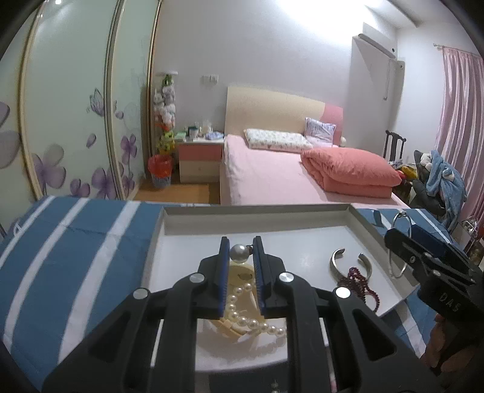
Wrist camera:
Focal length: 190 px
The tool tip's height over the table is 3.3 inches.
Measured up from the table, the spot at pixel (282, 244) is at 0.0 inches.
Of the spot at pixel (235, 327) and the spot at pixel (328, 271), the spot at pixel (328, 271) is lower.
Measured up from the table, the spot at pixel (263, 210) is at 1.0 inches.
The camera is 7.2 inches above the table.
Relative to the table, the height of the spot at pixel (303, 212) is 0.8 inches.
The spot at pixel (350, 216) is 0.7 inches above the table.
